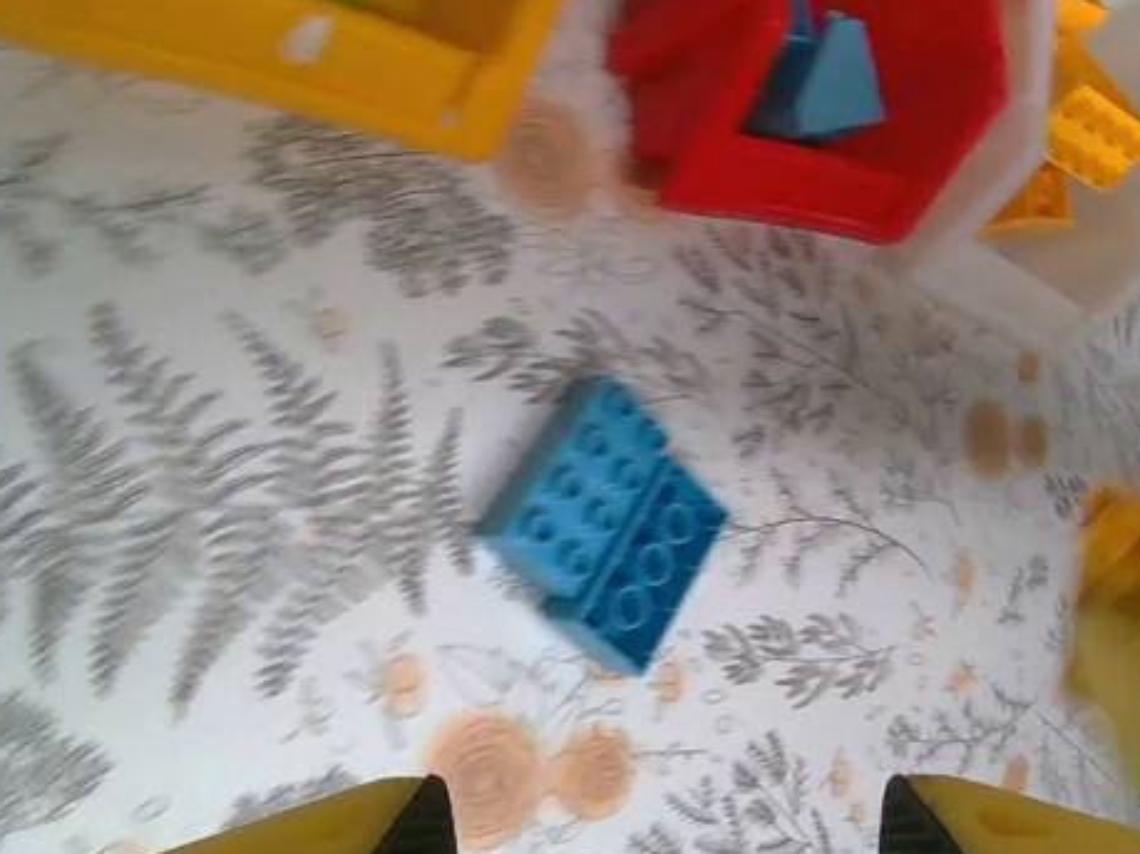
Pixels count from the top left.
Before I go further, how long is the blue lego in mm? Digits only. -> 64
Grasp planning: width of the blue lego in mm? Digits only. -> 38
